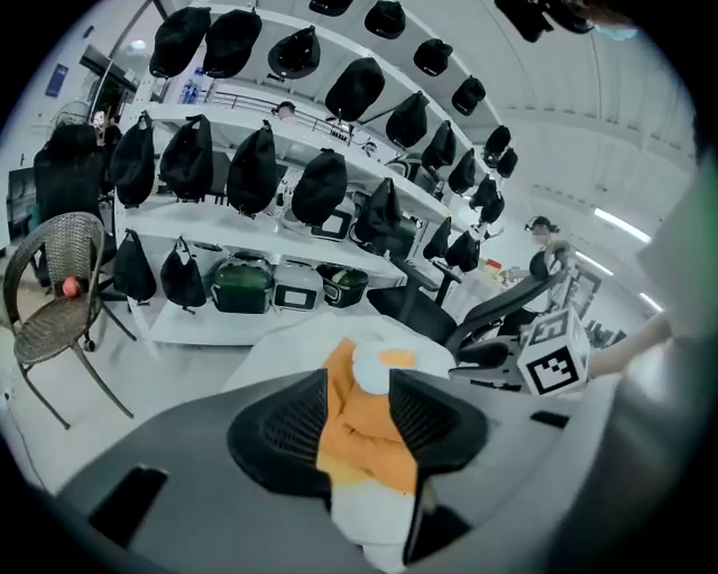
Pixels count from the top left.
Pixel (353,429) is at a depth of 39.6cm.
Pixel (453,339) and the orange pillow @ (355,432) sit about 50.2cm from each other.
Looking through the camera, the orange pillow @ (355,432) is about 39.0cm away.
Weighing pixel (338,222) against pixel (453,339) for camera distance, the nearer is pixel (453,339).
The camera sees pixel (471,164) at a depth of 70.1cm.
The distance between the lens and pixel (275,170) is 40.3cm.
